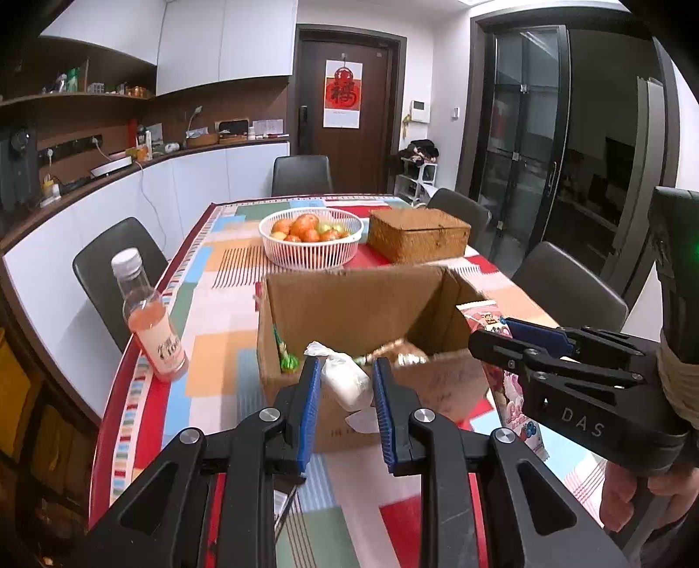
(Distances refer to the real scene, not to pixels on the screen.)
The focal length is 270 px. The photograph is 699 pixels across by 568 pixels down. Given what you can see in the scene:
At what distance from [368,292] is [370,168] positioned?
7.921 feet

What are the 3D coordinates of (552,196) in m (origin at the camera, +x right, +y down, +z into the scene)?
(1.165, -0.567, 1.106)

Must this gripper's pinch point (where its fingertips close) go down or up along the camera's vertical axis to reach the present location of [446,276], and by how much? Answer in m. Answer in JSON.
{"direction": "up", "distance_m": 0.062}

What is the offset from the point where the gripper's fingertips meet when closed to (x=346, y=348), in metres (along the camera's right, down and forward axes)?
(0.000, 0.037, 0.241)

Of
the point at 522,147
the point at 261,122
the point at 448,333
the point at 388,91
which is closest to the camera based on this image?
the point at 448,333

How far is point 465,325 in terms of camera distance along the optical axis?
0.307 meters

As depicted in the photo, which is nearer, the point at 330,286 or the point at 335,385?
the point at 335,385

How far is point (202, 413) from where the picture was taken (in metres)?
0.291

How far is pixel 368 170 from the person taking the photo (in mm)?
2392

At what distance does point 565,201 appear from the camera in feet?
3.598

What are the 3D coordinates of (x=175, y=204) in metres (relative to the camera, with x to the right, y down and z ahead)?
(-1.257, -0.683, 1.608)

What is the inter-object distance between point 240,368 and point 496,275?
0.635 metres

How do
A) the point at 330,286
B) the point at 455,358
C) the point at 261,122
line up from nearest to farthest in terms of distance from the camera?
the point at 455,358, the point at 330,286, the point at 261,122

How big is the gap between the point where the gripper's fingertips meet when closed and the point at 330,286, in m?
0.185

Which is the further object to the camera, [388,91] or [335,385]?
[388,91]

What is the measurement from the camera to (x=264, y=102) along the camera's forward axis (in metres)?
1.643

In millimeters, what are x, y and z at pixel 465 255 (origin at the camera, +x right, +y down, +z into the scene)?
(341, -121, 714)

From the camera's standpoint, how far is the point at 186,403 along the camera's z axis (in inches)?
11.79

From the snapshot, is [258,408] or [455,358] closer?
[455,358]

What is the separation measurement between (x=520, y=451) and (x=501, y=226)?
1.926 meters

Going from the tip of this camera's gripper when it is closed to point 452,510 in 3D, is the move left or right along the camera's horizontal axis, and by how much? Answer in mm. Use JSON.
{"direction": "right", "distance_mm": 23}

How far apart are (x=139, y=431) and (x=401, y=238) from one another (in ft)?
2.013

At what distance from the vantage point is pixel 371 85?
1881 millimetres

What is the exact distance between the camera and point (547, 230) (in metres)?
1.223

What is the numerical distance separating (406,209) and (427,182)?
1.639 meters

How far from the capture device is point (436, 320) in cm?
36.6

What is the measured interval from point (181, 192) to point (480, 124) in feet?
7.467
